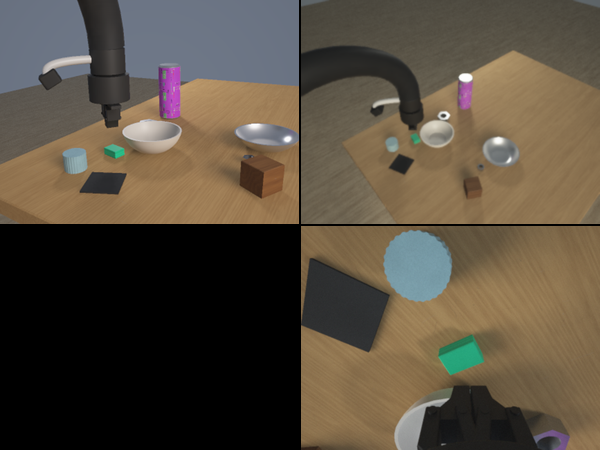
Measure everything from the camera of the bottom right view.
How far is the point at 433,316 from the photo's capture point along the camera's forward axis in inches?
5.95

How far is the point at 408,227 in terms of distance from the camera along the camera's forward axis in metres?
0.122

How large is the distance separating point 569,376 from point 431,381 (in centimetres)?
13.2

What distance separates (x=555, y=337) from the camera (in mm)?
157

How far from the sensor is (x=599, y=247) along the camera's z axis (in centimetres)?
12.5

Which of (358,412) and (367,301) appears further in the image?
(358,412)

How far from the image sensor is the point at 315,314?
15.0 cm

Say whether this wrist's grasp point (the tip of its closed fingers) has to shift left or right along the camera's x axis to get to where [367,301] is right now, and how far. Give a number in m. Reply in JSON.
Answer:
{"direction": "left", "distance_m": 0.076}

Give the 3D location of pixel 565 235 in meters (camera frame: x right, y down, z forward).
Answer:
(0.075, -0.067, 0.122)

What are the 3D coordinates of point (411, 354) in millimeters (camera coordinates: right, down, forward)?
(-36, 15, 169)

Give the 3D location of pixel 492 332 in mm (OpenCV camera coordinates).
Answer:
(35, -5, 157)

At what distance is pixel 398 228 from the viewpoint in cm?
12.2

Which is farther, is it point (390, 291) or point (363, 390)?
point (363, 390)

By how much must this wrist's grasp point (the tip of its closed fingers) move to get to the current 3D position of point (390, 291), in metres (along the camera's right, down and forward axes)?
(-0.058, -0.073, 0.026)

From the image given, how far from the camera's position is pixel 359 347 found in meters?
0.164

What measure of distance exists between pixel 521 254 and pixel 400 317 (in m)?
0.102

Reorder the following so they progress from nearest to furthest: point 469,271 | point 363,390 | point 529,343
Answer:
point 469,271 → point 529,343 → point 363,390

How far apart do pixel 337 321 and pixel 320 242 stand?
5.8cm

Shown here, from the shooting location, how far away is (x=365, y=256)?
0.430 ft

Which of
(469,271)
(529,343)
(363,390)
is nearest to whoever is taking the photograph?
(469,271)

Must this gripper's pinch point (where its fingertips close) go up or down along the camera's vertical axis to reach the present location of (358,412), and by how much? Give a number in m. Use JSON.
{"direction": "down", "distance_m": 0.046}

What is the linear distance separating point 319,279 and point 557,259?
0.170 metres

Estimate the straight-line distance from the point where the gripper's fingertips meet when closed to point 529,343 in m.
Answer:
0.079

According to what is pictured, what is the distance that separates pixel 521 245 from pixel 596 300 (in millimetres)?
73

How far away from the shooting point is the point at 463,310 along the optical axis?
14.8 centimetres

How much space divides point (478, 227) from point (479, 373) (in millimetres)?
121

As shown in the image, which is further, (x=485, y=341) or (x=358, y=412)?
(x=358, y=412)
